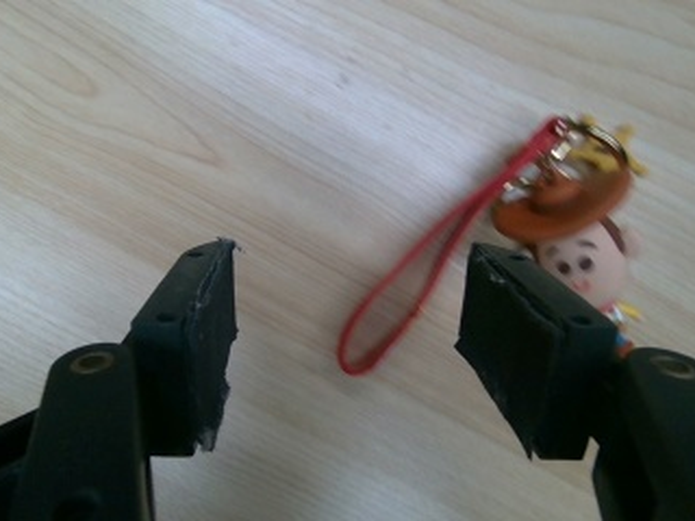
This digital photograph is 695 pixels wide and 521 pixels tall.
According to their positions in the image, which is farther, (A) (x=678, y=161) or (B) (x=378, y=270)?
(A) (x=678, y=161)

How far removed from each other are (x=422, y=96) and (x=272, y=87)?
0.054 m

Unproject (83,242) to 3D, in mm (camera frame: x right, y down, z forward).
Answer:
(-89, -6, 152)

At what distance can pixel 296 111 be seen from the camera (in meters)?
0.165

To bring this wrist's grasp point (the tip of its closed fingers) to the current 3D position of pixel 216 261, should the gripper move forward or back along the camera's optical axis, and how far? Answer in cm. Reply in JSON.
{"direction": "back", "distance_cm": 2.0}

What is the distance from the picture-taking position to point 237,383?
0.516ft

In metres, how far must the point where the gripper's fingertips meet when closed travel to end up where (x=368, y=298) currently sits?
0.052

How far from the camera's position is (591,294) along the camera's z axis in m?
0.155

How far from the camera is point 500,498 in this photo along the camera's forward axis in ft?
0.556

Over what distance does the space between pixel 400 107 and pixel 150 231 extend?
98 millimetres

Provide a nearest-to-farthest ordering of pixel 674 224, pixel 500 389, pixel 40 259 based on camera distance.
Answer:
pixel 500 389 < pixel 40 259 < pixel 674 224

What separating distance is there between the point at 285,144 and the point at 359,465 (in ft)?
0.374

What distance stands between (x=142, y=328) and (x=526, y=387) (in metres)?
0.063

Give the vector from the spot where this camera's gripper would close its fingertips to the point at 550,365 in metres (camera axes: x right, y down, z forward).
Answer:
(0.032, 0.010, -0.037)

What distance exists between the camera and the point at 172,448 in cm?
7.4

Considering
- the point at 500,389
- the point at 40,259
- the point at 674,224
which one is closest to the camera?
the point at 500,389

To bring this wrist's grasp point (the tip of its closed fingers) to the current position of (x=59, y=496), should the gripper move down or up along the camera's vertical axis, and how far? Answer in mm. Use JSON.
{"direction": "down", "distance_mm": 17}

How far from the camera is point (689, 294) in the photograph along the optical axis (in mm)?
185

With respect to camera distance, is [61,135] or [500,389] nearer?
[500,389]

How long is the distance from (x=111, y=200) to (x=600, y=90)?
18.2cm

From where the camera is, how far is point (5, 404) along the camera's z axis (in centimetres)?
14.6

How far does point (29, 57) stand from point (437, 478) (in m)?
0.202

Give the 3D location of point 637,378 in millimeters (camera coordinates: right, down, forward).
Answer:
(40, 16, 68)

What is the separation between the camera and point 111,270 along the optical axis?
15.3 centimetres

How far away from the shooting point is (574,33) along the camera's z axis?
18.3 centimetres

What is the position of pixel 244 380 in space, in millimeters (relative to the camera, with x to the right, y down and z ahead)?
(-35, 41, 158)

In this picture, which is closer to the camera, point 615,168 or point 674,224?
point 615,168
